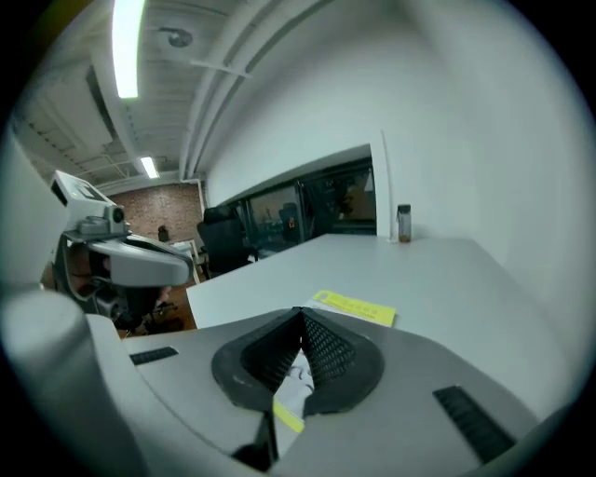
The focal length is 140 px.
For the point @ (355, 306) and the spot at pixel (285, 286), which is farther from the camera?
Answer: spot at pixel (285, 286)
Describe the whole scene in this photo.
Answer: A wrist or gripper camera looks out over a white tabletop in a room with white walls, dark windows and a brick wall in the background. A flat yellow and white item lies near the gripper, and a small bottle or jar stands farther back on the table. To the left there is another piece of grey and white robotic equipment and a dark chair.
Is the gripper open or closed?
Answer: Closed or nearly closed
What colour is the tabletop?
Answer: The tabletop is white.
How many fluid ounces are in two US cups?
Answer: Two US cups hold 16 US fluid ounces.
